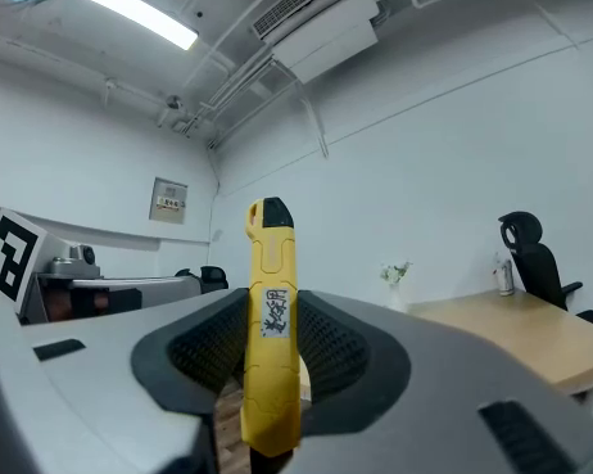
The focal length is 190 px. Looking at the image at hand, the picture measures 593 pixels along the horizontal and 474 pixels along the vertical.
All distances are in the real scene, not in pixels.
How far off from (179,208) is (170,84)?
63.80 inches

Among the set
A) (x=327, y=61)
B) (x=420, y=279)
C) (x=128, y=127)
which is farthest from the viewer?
(x=128, y=127)

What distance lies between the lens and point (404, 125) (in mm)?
1250

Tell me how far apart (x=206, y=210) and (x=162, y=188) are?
2.181ft

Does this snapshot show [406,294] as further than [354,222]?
No

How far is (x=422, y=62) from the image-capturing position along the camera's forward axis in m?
1.097

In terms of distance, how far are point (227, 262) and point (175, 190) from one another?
1166 mm

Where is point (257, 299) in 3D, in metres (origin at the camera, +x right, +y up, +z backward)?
(-0.021, -0.036, -0.107)

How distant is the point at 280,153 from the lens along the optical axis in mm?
1987

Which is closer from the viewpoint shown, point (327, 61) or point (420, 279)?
point (420, 279)

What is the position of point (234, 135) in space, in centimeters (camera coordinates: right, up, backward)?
(-92.1, 149.2, -251.1)

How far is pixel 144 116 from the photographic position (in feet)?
5.834

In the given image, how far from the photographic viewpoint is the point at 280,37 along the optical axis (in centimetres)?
111.7

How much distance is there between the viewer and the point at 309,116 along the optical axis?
5.609 feet

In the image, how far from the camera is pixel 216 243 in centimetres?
252.0

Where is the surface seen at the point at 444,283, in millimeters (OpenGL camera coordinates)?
(936, -325, -1107)

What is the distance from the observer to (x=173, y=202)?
2153 millimetres

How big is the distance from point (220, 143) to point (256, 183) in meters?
1.147

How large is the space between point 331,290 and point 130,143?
8.990 feet

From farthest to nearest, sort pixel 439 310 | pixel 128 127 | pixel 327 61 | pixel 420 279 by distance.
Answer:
pixel 128 127, pixel 327 61, pixel 420 279, pixel 439 310

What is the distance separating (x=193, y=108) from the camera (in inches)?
77.45

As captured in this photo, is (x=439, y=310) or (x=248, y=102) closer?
(x=439, y=310)

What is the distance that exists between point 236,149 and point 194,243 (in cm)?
143.9
